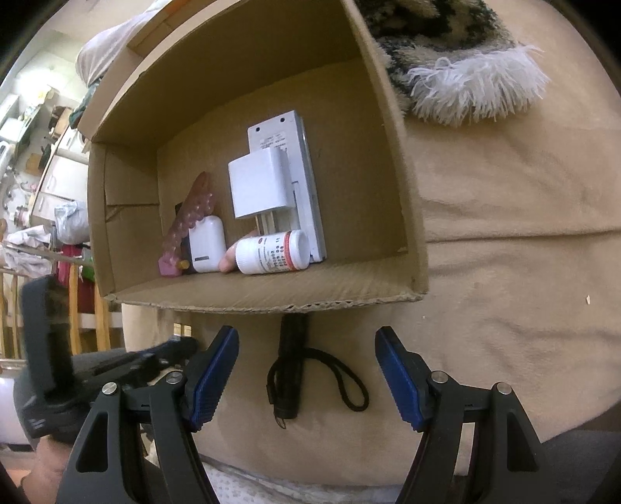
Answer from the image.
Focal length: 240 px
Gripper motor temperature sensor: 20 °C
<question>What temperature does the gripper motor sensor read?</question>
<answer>20 °C</answer>
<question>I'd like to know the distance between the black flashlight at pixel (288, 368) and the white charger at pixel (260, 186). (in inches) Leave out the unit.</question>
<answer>5.2</answer>
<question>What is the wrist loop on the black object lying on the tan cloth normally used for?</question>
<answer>It goes around a person's wrist so the object isn't dropped.</answer>
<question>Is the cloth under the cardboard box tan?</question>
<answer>Yes, the cloth under the box is tan.</answer>
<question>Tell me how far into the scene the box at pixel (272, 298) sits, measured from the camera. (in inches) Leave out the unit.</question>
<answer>4.3</answer>
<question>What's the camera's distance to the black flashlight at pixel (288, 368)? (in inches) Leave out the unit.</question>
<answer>6.7</answer>
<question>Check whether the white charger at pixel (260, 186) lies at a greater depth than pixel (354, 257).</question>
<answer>no</answer>
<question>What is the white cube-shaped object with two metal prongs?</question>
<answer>A plug-in charger</answer>
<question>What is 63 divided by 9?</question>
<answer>7</answer>
